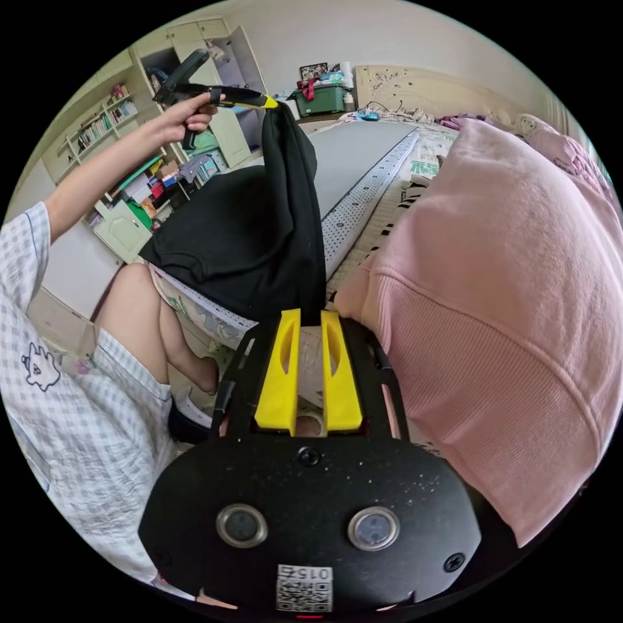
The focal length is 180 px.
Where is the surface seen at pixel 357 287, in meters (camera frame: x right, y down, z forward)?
(0.052, -0.031, 0.196)

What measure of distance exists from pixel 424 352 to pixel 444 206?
15.5 cm

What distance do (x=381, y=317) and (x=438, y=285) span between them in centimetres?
5.9

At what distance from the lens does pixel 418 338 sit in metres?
0.140

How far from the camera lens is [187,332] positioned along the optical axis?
1.069 metres

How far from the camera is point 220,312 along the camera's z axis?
325 millimetres

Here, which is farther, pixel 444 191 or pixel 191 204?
pixel 191 204

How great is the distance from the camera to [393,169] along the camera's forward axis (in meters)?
0.447

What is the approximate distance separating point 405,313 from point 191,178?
2829 millimetres

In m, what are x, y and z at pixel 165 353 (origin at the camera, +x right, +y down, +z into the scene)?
(-0.564, 0.145, 0.564)

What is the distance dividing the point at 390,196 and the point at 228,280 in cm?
42.5

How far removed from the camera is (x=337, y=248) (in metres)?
0.299

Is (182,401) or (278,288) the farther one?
(182,401)

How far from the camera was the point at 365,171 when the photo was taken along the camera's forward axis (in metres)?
0.449

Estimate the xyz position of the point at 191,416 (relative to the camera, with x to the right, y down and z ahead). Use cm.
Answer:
(-38.6, 32.4, 46.0)

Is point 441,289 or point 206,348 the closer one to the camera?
point 441,289

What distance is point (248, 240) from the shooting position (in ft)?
1.078

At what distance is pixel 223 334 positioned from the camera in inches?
15.89

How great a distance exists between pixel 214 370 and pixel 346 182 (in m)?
0.938

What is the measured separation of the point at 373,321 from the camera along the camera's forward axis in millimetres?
159

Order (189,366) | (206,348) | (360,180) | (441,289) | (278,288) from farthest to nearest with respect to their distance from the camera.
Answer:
(206,348) > (189,366) > (360,180) > (278,288) > (441,289)

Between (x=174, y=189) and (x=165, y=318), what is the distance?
306.6 cm

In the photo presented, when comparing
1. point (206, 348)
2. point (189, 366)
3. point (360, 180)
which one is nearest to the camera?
point (360, 180)
